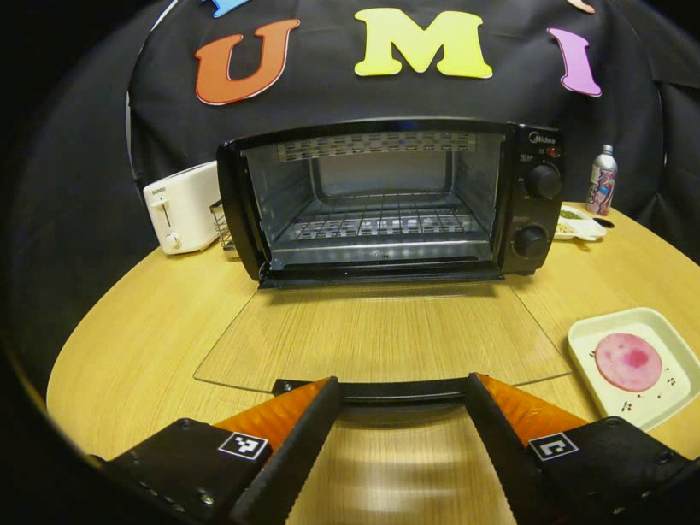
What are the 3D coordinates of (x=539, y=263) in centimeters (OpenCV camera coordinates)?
(19.2, 0.1, 23.0)

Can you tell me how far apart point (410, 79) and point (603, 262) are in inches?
21.97

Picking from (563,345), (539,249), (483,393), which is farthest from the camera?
(539,249)

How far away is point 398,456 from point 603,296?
28.6cm

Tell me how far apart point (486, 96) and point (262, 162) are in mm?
534

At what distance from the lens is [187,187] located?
0.38 meters

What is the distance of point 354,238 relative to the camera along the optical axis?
0.30m

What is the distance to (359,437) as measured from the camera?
0.14 meters

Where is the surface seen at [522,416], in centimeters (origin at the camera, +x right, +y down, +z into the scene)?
(6.6, 7.3, 7.8)

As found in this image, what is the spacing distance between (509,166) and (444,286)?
0.15 metres

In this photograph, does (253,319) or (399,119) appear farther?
(253,319)

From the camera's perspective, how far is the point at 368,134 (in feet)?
0.65

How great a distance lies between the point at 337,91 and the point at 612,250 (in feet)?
2.12

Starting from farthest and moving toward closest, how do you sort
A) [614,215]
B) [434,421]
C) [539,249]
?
[614,215]
[539,249]
[434,421]

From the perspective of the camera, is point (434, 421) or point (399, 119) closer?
point (434, 421)

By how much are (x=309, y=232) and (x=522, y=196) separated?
0.784 feet

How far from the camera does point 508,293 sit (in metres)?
0.25

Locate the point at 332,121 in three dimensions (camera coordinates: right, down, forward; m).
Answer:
(-0.021, -0.133, 0.201)

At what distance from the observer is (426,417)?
0.14 m

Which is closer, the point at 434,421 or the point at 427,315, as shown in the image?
the point at 434,421

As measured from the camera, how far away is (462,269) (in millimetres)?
249

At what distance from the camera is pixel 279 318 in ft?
0.87

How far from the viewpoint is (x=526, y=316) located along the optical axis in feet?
0.70
